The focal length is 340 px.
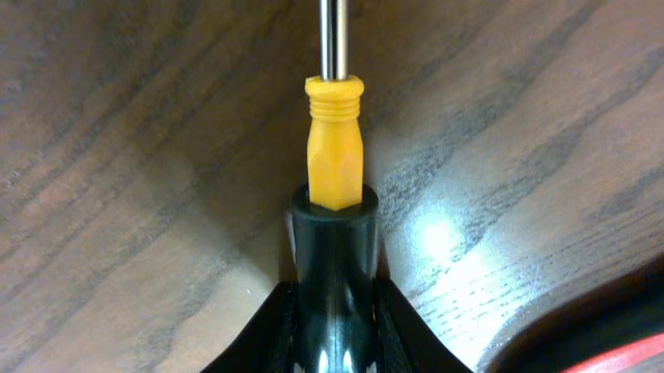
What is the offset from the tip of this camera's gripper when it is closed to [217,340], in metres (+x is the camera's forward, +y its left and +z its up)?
(0.012, 0.035, -0.015)

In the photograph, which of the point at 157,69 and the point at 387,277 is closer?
the point at 157,69

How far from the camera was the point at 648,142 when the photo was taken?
7.3cm

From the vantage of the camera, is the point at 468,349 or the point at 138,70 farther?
the point at 468,349

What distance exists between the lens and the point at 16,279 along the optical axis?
0.094 m

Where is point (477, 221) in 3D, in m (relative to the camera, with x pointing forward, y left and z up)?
(0.084, -0.037, -0.009)

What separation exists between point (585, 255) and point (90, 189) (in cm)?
12.7

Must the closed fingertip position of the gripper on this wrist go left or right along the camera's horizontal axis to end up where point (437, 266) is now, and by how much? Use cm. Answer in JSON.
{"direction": "right", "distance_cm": 3.0}

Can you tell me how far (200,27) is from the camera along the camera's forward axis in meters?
0.062

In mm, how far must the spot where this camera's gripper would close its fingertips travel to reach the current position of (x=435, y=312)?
32

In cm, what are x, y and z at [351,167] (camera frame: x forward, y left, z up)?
(6.9, -0.5, 0.4)

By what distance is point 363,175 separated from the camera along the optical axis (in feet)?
0.255

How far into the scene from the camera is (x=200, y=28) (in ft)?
0.205

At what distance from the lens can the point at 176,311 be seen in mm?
100

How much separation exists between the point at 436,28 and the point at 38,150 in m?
0.089

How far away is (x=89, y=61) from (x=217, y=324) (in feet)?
0.256

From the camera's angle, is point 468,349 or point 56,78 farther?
point 468,349

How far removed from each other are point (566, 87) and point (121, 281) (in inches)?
4.70

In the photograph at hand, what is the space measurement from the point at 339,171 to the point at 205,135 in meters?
0.030

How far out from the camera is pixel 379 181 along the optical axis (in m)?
0.078

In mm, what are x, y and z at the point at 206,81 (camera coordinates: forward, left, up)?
(67, 24, 21)

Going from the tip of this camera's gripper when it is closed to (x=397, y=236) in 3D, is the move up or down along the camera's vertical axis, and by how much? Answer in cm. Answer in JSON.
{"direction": "up", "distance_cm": 2.2}

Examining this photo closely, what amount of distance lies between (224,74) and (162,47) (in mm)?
12

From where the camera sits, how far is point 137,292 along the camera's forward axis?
0.096 m

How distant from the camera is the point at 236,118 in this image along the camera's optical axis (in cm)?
7.1
